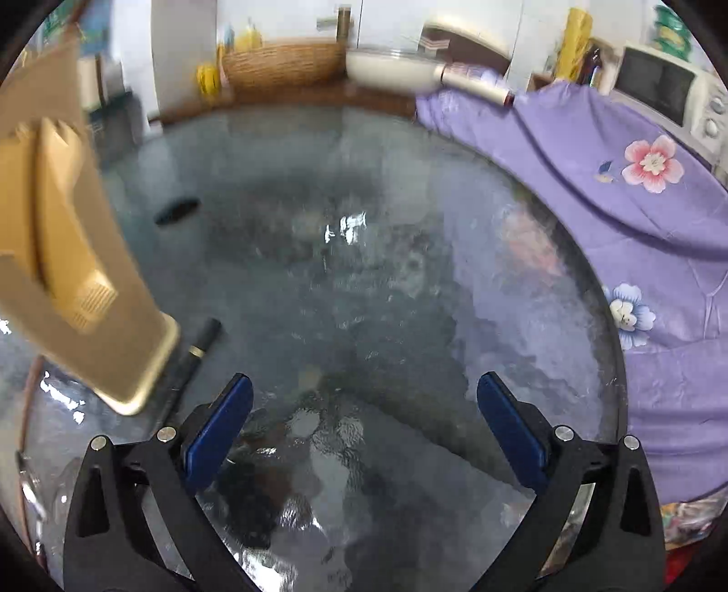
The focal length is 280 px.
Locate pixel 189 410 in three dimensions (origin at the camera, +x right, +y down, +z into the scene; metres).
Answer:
(-0.084, 0.056, 0.108)

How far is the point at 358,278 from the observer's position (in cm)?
17.3

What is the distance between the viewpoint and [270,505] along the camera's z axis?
0.289 feet

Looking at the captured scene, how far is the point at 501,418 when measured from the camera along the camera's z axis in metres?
0.08

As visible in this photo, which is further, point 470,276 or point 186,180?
point 186,180

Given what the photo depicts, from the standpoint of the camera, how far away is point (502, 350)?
0.485 ft

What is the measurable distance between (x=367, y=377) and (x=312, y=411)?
31mm

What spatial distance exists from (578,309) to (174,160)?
485 millimetres

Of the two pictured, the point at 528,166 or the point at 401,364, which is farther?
the point at 528,166

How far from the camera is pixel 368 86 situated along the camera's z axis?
0.57 m

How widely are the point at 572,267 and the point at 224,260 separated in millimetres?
291

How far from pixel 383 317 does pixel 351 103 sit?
61.4 cm

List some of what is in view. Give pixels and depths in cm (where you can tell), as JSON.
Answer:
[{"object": "holder", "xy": [77, 255]}, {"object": "white bowl", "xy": [386, 68], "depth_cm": 49.8}, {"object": "purple flowered cloth", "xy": [614, 182]}, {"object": "black utensil handle", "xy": [191, 359], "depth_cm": 12.5}]

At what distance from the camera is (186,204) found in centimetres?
21.6

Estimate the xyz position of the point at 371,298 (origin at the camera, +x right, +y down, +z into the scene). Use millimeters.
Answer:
(5, 3, 163)

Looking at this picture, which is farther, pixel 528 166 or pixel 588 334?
pixel 528 166

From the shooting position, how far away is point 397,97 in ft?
1.89

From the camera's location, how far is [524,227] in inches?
9.35
